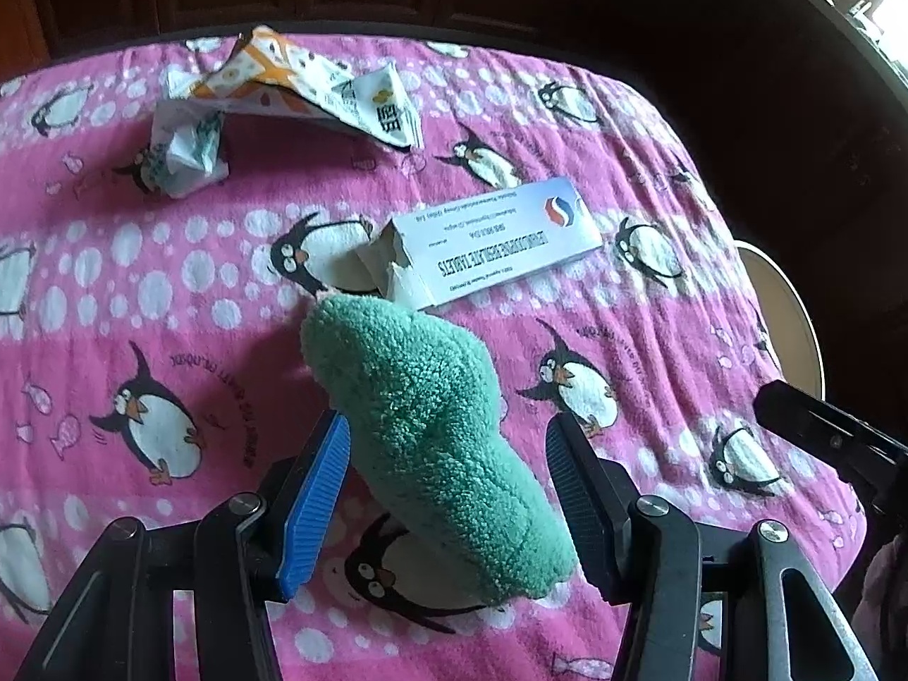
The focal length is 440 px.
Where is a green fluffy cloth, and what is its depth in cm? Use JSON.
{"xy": [432, 436], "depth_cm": 13.4}
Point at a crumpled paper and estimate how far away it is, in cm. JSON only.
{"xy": [189, 151], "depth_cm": 16.7}
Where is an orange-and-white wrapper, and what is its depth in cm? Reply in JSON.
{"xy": [298, 87], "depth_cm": 17.0}
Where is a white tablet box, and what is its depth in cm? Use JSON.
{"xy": [495, 242], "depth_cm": 20.0}
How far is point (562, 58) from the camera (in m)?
1.25
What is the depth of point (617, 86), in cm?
33.6
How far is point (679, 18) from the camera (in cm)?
106.4
